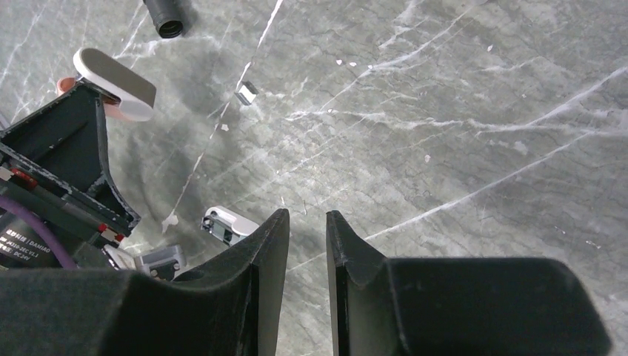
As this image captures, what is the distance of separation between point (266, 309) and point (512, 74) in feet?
0.617

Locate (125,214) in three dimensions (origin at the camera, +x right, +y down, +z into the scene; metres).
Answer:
(-0.147, 0.029, 0.241)

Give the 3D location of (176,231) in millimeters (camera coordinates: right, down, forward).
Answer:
(-154, 59, 344)

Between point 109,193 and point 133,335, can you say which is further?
point 109,193

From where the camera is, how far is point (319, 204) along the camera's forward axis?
0.852 ft

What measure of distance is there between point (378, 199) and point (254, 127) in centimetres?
12.3

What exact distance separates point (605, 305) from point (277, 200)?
0.751ft

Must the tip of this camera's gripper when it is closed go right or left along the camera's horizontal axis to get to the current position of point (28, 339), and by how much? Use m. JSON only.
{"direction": "left", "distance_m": 0.021}

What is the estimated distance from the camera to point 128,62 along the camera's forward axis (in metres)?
0.339

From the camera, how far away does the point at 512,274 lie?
0.108ft

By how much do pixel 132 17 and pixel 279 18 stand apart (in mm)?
180

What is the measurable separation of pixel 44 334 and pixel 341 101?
0.733 feet

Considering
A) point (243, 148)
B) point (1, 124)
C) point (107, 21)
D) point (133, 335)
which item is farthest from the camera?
point (1, 124)

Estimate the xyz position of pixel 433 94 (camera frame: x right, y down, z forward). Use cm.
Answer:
(7.4, -5.3, 20.9)

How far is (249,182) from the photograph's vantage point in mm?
288

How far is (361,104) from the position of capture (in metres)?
0.232

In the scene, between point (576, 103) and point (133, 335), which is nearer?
point (133, 335)

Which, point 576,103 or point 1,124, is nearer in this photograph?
point 576,103

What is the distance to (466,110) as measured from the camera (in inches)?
7.93

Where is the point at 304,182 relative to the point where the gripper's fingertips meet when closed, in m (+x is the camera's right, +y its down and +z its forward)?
(-0.007, -0.014, 0.114)

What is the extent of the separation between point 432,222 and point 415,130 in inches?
2.51

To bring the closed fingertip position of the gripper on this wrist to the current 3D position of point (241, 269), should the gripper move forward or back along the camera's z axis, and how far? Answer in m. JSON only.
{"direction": "back", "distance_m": 0.070}

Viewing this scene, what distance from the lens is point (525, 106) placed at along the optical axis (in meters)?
0.187

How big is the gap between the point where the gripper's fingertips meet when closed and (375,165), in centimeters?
10.0

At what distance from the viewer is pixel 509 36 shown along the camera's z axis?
18.6 centimetres

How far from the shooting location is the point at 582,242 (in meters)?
0.185

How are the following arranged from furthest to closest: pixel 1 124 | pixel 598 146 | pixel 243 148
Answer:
pixel 1 124
pixel 243 148
pixel 598 146
